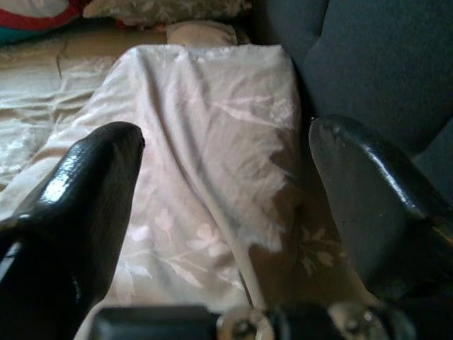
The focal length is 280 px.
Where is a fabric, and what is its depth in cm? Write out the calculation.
Location: (142, 12)
Edges: (83, 13), (239, 13)
Size in pixels = 239 - 83 = 156 px
Actual size ≈ 40.5 cm
Distance = focal length · actual size / size in pixels = 280 · 40.5 / 156 = 72.7 cm
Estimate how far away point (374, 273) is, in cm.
6.9
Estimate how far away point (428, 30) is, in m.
0.237
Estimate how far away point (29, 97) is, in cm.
64.6
